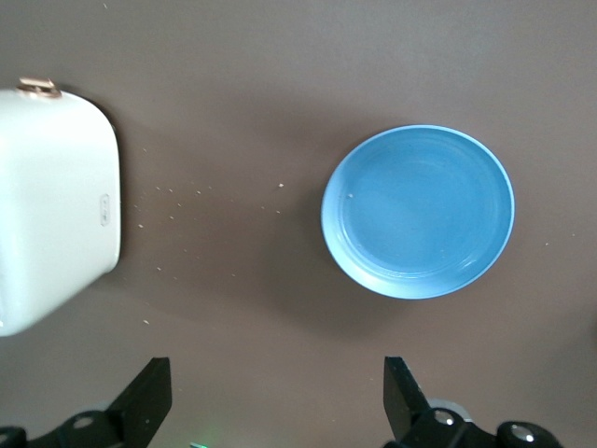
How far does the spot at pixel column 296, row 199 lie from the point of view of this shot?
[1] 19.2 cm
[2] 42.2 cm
[2]
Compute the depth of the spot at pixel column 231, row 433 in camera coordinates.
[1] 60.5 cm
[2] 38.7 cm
[1]
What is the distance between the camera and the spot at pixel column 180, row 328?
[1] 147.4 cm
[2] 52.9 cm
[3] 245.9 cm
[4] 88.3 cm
[2]
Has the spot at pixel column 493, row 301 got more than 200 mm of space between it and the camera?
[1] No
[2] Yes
[2]
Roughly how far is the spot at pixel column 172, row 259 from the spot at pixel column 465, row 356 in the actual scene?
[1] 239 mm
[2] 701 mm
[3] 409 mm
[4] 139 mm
[3]
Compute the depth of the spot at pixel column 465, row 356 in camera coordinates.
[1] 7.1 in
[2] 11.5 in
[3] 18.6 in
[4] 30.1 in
[3]
